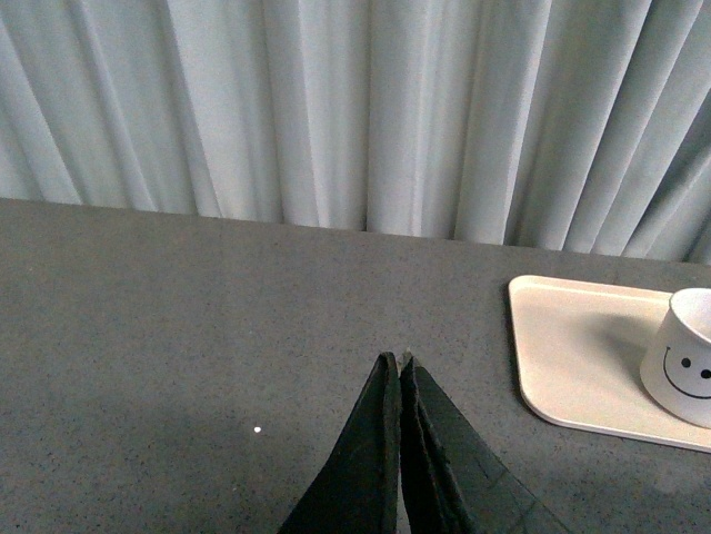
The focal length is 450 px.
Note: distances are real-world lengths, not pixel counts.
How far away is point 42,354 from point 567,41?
648 mm

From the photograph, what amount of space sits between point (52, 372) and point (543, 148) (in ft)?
2.022

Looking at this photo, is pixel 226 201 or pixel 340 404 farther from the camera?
pixel 226 201

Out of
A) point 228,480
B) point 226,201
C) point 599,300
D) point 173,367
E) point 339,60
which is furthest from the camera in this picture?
point 226,201

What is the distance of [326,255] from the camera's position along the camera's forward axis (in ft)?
2.001

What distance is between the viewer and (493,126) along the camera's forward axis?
0.545 meters

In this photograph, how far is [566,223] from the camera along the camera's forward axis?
1.977 ft

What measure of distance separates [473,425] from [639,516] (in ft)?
0.405

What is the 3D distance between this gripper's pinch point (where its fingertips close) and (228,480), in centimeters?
27.4

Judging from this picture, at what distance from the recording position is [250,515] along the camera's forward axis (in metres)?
0.298

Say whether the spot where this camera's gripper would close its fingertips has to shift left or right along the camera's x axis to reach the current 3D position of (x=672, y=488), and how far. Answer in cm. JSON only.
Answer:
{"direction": "right", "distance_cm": 22.3}

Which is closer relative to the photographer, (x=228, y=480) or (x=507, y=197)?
(x=228, y=480)

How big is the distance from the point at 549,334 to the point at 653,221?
25.5 centimetres

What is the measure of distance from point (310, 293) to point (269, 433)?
20.2 centimetres

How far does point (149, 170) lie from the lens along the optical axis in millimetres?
676

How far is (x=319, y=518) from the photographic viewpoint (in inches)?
2.23

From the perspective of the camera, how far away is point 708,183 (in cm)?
55.5

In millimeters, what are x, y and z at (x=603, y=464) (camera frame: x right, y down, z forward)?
(191, 146, 337)

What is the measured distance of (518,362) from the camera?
42.5cm

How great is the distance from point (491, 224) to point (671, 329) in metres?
0.291

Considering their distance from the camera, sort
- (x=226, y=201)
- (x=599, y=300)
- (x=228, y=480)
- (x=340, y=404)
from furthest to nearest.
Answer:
(x=226, y=201) → (x=599, y=300) → (x=340, y=404) → (x=228, y=480)

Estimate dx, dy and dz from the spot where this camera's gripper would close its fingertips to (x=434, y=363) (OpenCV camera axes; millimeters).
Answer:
(68, 65, 328)

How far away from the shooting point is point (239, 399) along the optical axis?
386 millimetres

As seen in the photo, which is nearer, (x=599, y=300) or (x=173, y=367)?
(x=173, y=367)

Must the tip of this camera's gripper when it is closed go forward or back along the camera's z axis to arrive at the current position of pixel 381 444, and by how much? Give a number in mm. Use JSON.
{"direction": "back", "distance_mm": 32}

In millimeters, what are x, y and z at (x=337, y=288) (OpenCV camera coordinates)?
(-22, 18, 538)

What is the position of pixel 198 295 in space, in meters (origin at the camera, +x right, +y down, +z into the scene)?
(-0.185, 0.026, 0.522)
